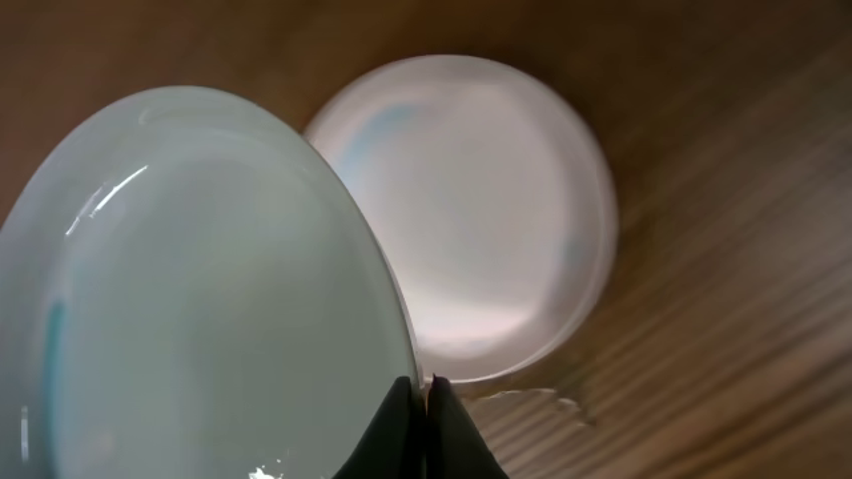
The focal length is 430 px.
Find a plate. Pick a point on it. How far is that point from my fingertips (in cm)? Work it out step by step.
Where the fingertips would meet: at (421, 396), depth: about 9.5 cm
Plate: at (462, 155), depth: about 24.7 cm
Forward = object depth - fingertip depth = 24.7 - 9.5 = 15.2 cm
Right of the fingertips: about 2.3 cm
Down from the fingertips: about -8.2 cm
Total distance = sqrt(forward^2 + right^2 + down^2) = sqrt(15.2^2 + 2.3^2 + (-8.2)^2) = 17.4 cm
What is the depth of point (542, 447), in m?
0.262
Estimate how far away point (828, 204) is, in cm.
21.1
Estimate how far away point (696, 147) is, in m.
0.222
